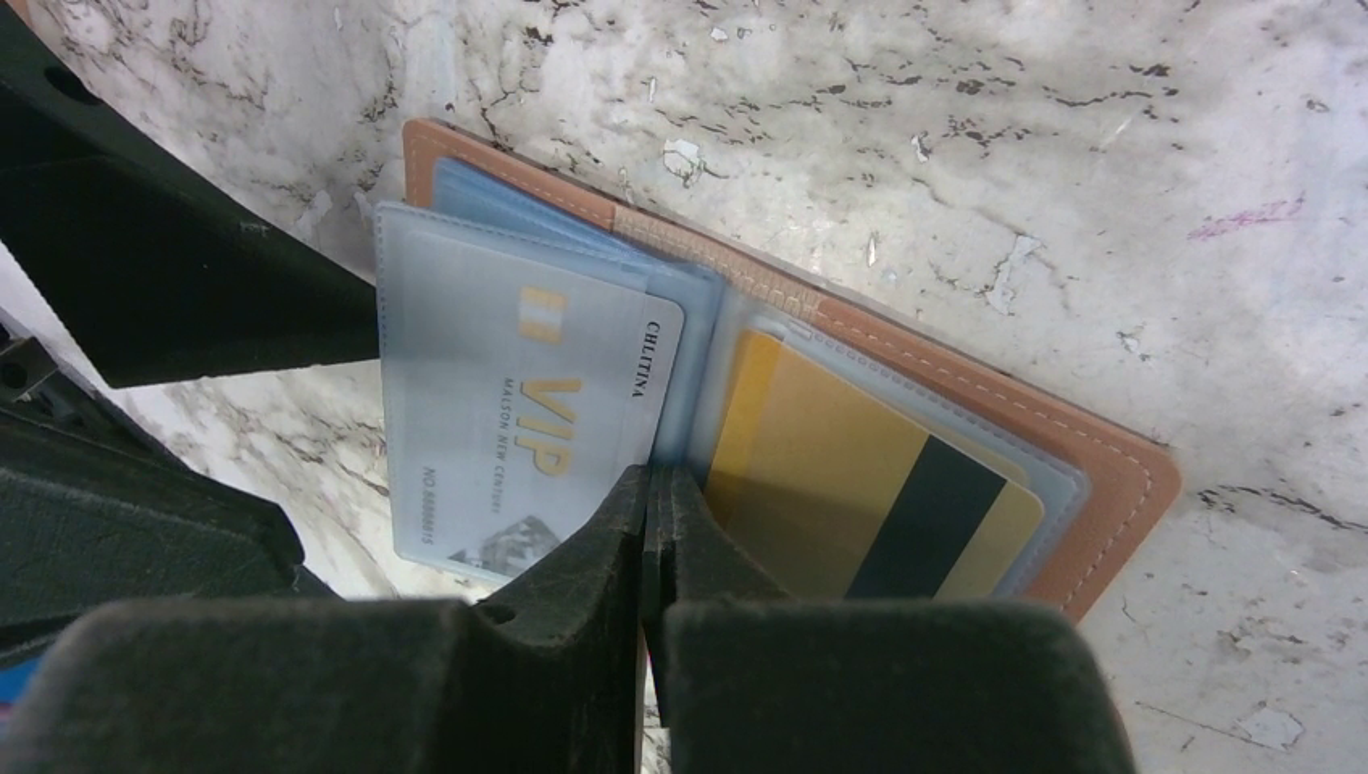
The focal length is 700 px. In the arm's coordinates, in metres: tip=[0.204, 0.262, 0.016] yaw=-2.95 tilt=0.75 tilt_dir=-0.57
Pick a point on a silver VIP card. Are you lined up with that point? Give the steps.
Silver VIP card: pixel (517, 411)
Where the gripper would land if lowered straight down: (672, 466)
Error right in the picture ≈ -0.027 m
Error up in the picture ≈ 0.013 m
Picture right, in the arm's axes = (cos(yaw), sin(yaw)) = (cos(-2.95), sin(-2.95)) = (-0.982, -0.190)
Picture up, in the arm's axes = (-sin(yaw), cos(yaw)) = (0.190, -0.982)
Move = error right × picture right + error up × picture up = -0.027 × (-0.982, -0.190) + 0.013 × (0.190, -0.982) = (0.029, -0.008) m
Target = tip + move = (0.204, 0.262) + (0.029, -0.008) = (0.233, 0.254) m
Distance to move = √(0.029² + (-0.008)²) = 0.030 m
Lined up (within 0.02 m)? 0.030 ≥ 0.02, so no
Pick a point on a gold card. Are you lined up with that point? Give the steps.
Gold card: pixel (846, 484)
Where the gripper would land if lowered straight down: (672, 466)
Error right in the picture ≈ 0.042 m
Error up in the picture ≈ 0.012 m (measured parallel to the ground, though from here the point appears below the landing spot)
Picture right, in the arm's axes = (cos(yaw), sin(yaw)) = (cos(-2.95), sin(-2.95)) = (-0.982, -0.190)
Picture up, in the arm's axes = (-sin(yaw), cos(yaw)) = (0.190, -0.982)
Move = error right × picture right + error up × picture up = 0.042 × (-0.982, -0.190) + 0.012 × (0.190, -0.982) = (-0.039, -0.020) m
Target = tip + move = (0.204, 0.262) + (-0.039, -0.020) = (0.165, 0.242) m
Distance to move = √((-0.039)² + (-0.020)²) = 0.044 m
Lined up (within 0.02 m)? 0.044 ≥ 0.02, so no
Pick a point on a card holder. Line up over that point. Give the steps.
Card holder: pixel (1033, 423)
Where the gripper would land if lowered straight down: (672, 466)
Error right in the picture ≈ 0.069 m
Error up in the picture ≈ 0.028 m
Picture right, in the arm's axes = (cos(yaw), sin(yaw)) = (cos(-2.95), sin(-2.95)) = (-0.982, -0.190)
Picture up, in the arm's axes = (-sin(yaw), cos(yaw)) = (0.190, -0.982)
Move = error right × picture right + error up × picture up = 0.069 × (-0.982, -0.190) + 0.028 × (0.190, -0.982) = (-0.062, -0.041) m
Target = tip + move = (0.204, 0.262) + (-0.062, -0.041) = (0.142, 0.221) m
Distance to move = √((-0.062)² + (-0.041)²) = 0.074 m
Lined up to begin with (within 0.02 m)? 0.074 ≥ 0.02, so no
